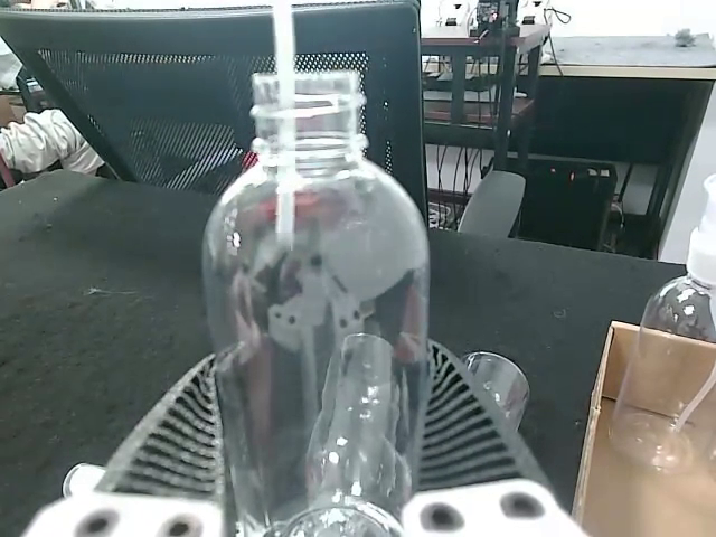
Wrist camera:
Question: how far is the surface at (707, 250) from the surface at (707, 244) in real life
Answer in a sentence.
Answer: The real-world distance between the surface at (707, 244) and the surface at (707, 250) is approximately 0.3 cm.

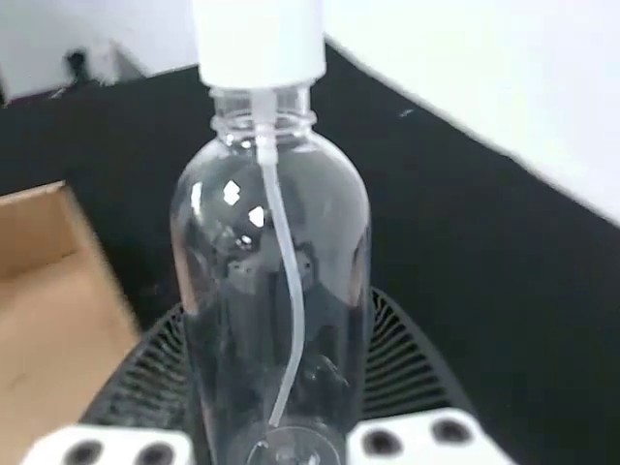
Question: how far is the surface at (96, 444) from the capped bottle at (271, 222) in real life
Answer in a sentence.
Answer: The real-world distance between the capped bottle at (271, 222) and the surface at (96, 444) is approximately 4.9 cm.

